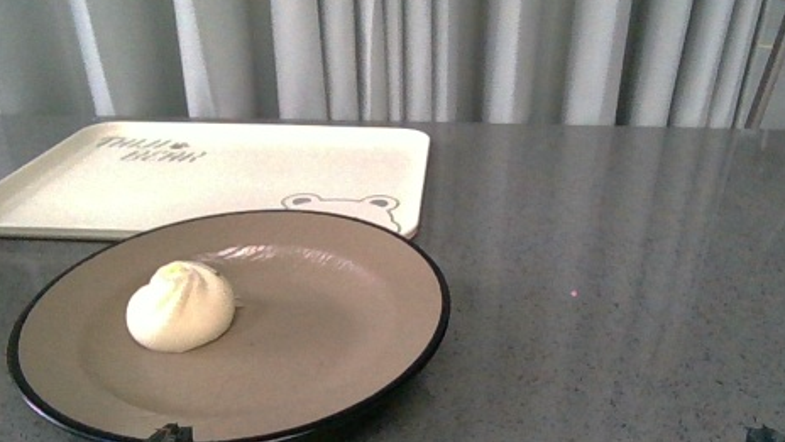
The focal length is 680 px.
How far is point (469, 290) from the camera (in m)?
0.460
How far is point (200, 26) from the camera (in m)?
0.735
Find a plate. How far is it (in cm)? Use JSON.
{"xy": [317, 339], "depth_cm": 37.4}
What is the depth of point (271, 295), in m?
0.410
